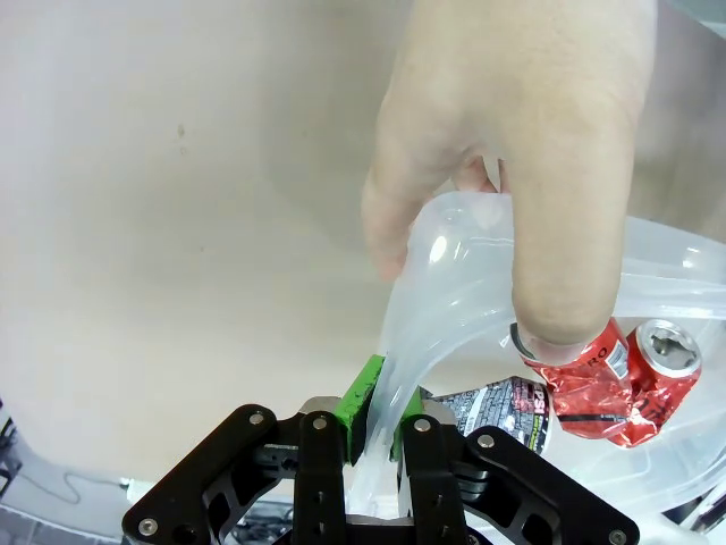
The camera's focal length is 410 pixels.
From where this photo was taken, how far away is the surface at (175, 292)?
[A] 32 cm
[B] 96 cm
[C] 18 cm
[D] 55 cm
[A]
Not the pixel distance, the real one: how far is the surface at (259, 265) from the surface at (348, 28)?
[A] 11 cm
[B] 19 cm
[B]
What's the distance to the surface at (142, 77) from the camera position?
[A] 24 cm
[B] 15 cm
[A]
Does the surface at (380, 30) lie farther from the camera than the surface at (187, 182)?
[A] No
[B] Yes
[A]
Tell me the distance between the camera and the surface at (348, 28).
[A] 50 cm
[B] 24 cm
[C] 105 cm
[B]
